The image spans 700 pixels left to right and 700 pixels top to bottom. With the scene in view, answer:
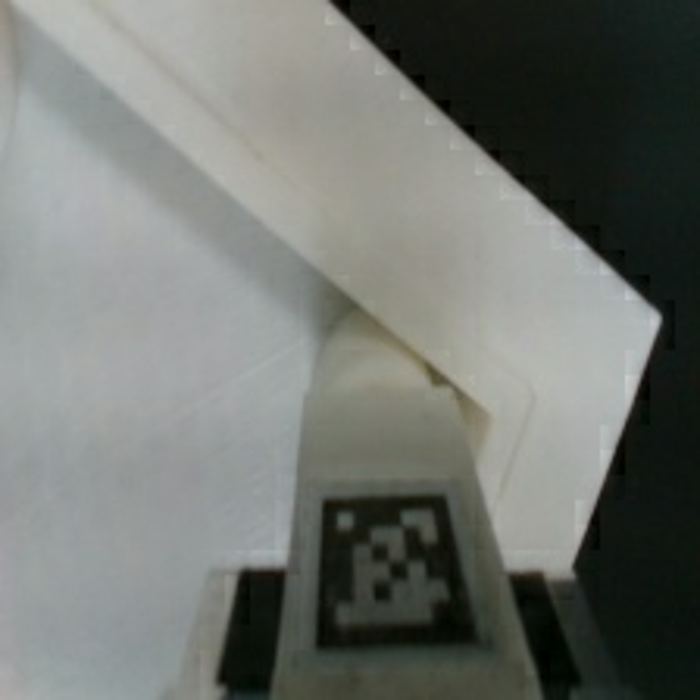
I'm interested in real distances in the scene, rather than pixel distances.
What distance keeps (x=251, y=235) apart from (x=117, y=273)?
36mm

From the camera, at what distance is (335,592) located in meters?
0.063

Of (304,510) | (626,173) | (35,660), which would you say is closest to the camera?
(304,510)

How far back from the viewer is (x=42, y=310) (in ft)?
0.431

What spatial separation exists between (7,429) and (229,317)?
2.57 inches

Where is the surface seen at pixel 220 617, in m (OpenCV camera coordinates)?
(-0.019, 0.022, 0.070)

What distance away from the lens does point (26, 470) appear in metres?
0.139

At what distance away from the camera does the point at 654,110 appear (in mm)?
126

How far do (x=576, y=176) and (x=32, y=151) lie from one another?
5.44 inches

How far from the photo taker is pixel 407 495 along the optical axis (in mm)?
74

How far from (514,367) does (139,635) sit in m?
0.117

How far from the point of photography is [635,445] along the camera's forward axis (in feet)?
0.463

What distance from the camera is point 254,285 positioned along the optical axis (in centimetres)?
13.1

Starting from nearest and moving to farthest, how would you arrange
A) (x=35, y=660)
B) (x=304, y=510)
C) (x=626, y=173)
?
1. (x=304, y=510)
2. (x=626, y=173)
3. (x=35, y=660)

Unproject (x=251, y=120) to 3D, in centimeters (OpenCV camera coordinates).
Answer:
(-2.1, -2.5, 9.9)

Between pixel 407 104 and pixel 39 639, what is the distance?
0.140 m

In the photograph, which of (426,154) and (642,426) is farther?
(642,426)

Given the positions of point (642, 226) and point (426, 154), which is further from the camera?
point (642, 226)

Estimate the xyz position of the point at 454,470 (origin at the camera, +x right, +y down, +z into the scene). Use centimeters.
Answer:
(1.6, 1.1, 7.8)

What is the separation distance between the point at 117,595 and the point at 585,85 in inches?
5.96

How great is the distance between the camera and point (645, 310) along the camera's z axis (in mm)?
108

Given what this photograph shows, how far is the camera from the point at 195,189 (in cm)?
12.6

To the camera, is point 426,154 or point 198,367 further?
point 198,367
